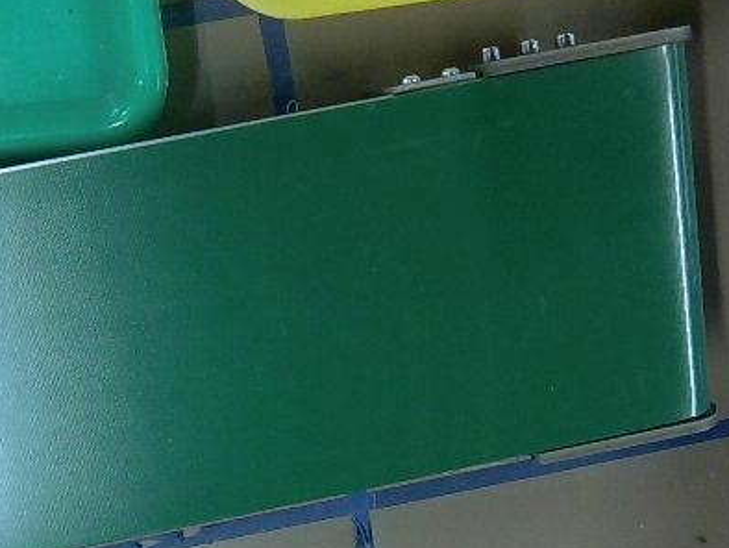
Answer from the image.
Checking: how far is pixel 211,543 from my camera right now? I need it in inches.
16.4 inches.
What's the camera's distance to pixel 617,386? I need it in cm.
34.4 centimetres.
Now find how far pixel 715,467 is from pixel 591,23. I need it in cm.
23.0 centimetres.
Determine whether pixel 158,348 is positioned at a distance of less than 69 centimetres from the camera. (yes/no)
Yes.
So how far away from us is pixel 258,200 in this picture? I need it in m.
0.315 metres.
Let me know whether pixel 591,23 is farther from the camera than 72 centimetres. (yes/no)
No.
